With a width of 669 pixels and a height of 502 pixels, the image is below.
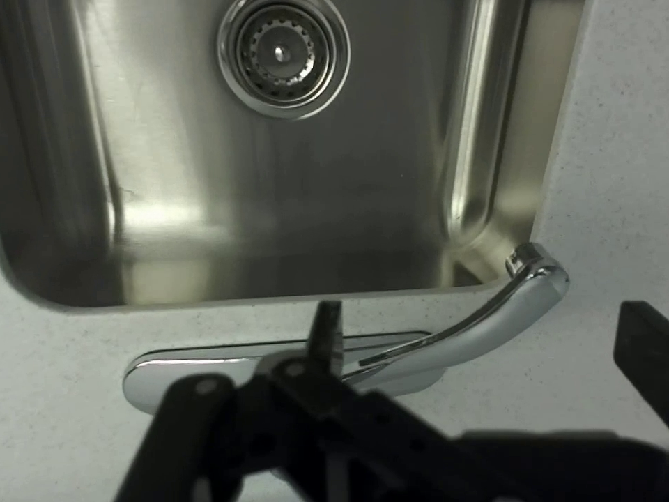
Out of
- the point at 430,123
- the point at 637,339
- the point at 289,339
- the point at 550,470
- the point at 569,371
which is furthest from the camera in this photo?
the point at 430,123

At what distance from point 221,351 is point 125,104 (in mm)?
237

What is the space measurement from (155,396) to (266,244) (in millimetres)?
186

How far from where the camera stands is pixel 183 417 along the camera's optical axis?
0.10m

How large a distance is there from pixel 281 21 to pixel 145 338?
30.1 cm

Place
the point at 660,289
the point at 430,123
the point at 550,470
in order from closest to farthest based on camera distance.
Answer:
the point at 550,470 → the point at 660,289 → the point at 430,123

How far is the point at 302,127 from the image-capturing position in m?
0.51

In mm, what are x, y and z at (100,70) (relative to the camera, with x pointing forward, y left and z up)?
(451, 196, 153)

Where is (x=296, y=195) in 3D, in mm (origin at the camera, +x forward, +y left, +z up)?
(529, 38, 57)

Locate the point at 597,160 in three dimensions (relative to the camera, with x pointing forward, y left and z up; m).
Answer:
(0.378, -0.203, 0.070)

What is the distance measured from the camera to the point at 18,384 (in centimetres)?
39.9

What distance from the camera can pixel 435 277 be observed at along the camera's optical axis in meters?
0.46

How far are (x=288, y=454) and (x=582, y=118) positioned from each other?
1.127ft

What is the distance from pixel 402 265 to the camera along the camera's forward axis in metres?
0.50

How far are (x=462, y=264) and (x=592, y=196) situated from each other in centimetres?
13.6

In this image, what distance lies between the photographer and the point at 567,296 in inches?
17.00

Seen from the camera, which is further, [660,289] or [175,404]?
[660,289]

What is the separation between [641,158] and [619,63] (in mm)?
80

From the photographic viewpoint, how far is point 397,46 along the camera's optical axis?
19.16 inches

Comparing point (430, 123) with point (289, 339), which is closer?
point (289, 339)

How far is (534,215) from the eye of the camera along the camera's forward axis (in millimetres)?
407

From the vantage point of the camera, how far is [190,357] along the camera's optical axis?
39.8 centimetres
